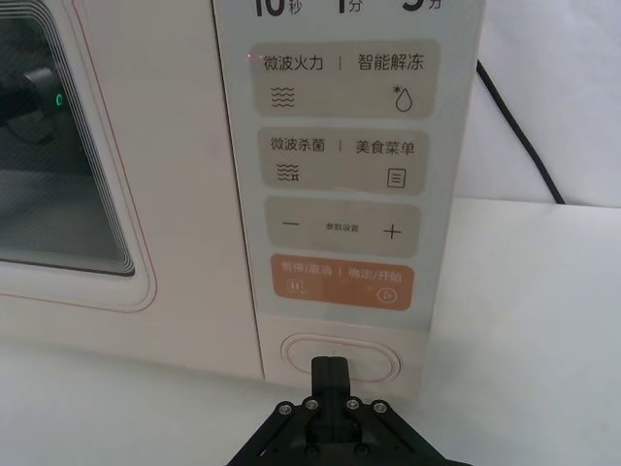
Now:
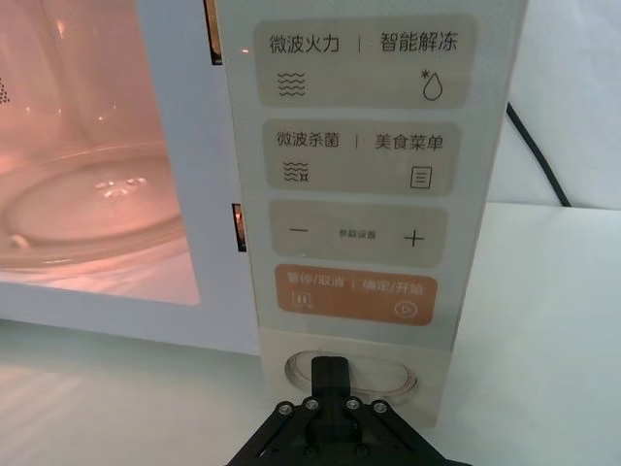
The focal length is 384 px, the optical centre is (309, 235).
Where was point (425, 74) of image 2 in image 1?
[397, 89]
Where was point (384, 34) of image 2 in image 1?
[361, 55]
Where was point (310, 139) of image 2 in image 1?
[299, 144]
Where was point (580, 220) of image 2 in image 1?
[572, 217]
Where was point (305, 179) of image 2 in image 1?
[296, 178]
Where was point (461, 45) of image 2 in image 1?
[426, 65]
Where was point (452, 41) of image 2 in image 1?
[419, 61]
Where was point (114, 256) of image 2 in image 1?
hidden
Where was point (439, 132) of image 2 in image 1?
[410, 139]
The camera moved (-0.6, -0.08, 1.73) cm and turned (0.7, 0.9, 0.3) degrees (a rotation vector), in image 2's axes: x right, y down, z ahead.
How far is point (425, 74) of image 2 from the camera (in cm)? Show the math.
In image 1: (397, 89)
Lens distortion: small
With the camera's turn undone = (397, 89) rotated by (-0.7, -0.9, -0.3) degrees = (390, 94)
Parallax in x = 390 - 425 = -35 px
Pixels from centre = 390 - 309 = 81 px
Depth = (focal length * move right - pixels from centre * move ahead) / parallax = (384 * (-0.6) - 81 * 1.73) / (-35) = (-230.4 - 140.13) / (-35) = -370.53 / (-35) = 10.6 cm
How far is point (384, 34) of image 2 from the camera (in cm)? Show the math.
In image 1: (361, 55)
Lens distortion: small
With the camera's turn undone = (361, 55) rotated by (-0.7, -0.9, -0.3) degrees = (354, 61)
Parallax in x = 354 - 384 = -30 px
Pixels from centre = 354 - 309 = 45 px
Depth = (focal length * move right - pixels from centre * move ahead) / parallax = (384 * (-0.6) - 45 * 1.73) / (-30) = (-230.4 - 77.85) / (-30) = -308.25 / (-30) = 10.3 cm
